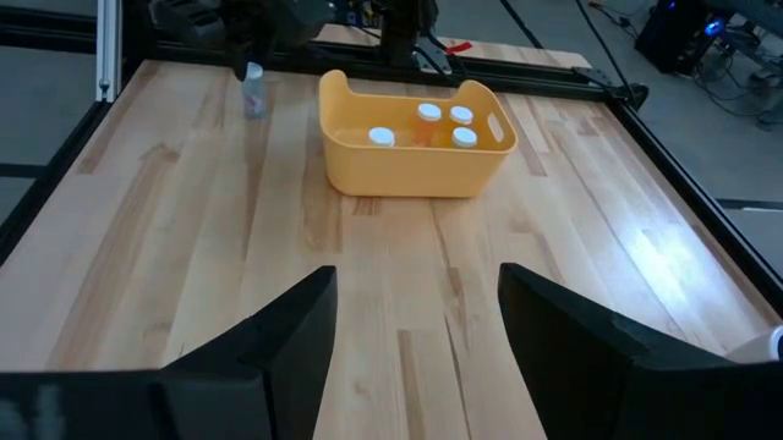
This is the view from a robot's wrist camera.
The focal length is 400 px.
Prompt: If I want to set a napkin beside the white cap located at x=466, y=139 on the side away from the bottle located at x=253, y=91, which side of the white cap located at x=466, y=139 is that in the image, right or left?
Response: right

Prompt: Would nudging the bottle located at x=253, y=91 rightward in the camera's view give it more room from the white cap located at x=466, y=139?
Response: no

